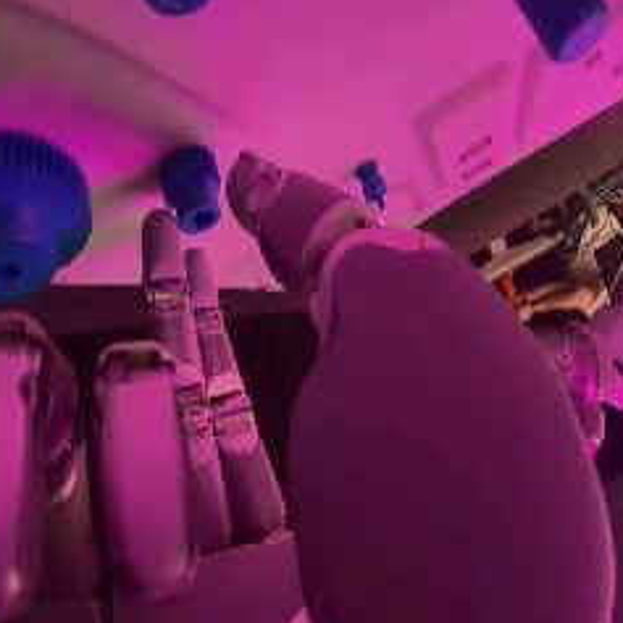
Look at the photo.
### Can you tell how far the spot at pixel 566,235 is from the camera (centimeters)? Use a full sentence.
Looking through the camera, the spot at pixel 566,235 is about 125.7 cm away.

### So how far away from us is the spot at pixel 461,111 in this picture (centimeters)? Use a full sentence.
Seen from the camera, the spot at pixel 461,111 lies at a depth of 15.3 cm.

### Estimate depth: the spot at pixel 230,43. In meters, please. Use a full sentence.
Seen from the camera, the spot at pixel 230,43 lies at a depth of 0.084 m.

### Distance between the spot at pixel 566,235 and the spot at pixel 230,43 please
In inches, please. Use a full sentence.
A straight line from the spot at pixel 566,235 to the spot at pixel 230,43 would be 63.5 in long.

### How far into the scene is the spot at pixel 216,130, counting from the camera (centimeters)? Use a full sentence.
From the lens, the spot at pixel 216,130 is about 11.2 cm away.

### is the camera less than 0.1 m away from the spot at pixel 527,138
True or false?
false

